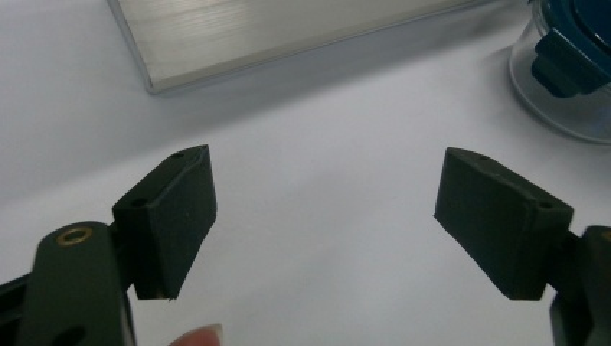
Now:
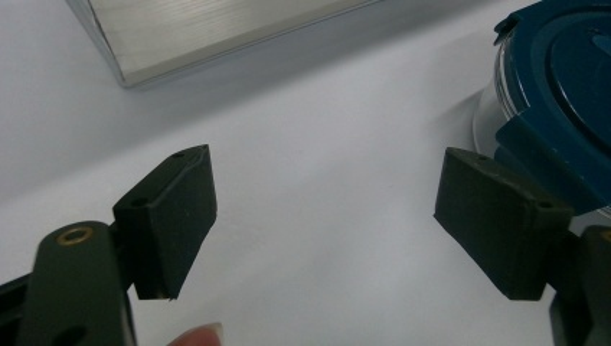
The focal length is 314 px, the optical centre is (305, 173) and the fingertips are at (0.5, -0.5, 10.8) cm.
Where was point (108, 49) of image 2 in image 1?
[139, 58]
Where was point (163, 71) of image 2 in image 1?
[188, 80]
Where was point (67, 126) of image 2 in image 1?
[95, 126]
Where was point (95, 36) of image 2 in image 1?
[131, 44]
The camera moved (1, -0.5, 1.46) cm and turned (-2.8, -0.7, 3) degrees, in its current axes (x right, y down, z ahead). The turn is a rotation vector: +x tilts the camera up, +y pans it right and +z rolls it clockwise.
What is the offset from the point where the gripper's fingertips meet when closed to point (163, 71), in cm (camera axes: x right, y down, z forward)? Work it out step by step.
Same point in image 1: (188, 80)
Lens distortion: small
With the camera's turn undone = (188, 80) rotated by (2.8, 0.7, -3) degrees = (185, 70)
Shift in x = 185 - 163 = 22 px
Pixels from centre = 185 - 305 = -120 px
Depth = (focal length · move right - pixels from centre · move ahead) / shift = (314 · 1 - (-120) · 1.46) / 22 = (314 - (-175.2)) / 22 = 489.2 / 22 = 22.2 cm
Right of the camera = (x - centre x) · depth / focal length = (163 - 305) · 22.2 / 314 = -10.0 cm
Down from the camera = (y - centre y) · depth / focal length = (71 - 173) · 22.2 / 314 = -7.2 cm
From the fingertips = (right, down, depth) - fingertips = (-10.0, -7.2, 22.2) - (0.5, -0.5, 10.8) = (-10.5, -6.7, 11.4) cm
Between the fingers? no
